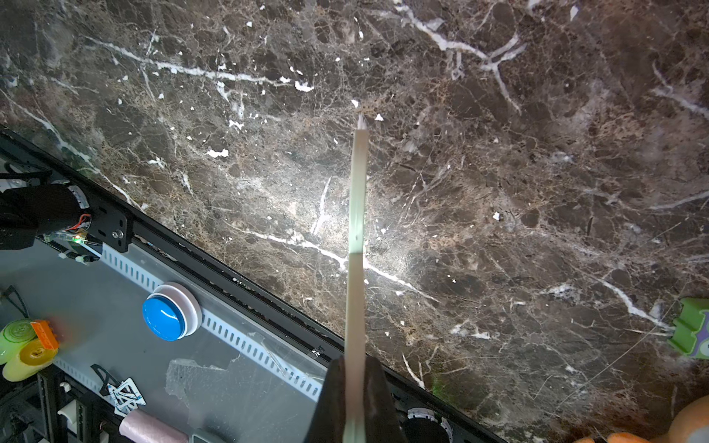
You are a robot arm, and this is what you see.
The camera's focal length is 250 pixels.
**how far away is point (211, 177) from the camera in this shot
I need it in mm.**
322 mm

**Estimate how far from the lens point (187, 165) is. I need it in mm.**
326 mm

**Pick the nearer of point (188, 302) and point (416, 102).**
point (416, 102)

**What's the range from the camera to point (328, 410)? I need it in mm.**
66 mm

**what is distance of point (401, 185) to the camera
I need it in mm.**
264 mm

